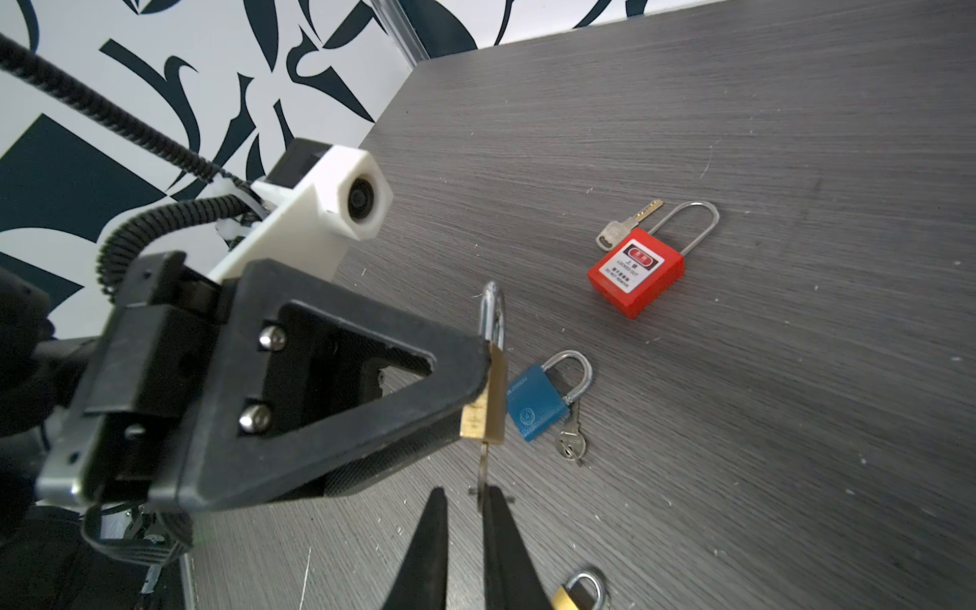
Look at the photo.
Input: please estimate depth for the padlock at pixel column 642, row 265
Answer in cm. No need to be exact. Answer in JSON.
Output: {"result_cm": 22}
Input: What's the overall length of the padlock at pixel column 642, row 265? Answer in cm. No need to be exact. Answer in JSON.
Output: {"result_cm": 10}
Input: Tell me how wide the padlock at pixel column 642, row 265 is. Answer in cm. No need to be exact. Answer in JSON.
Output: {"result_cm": 4}
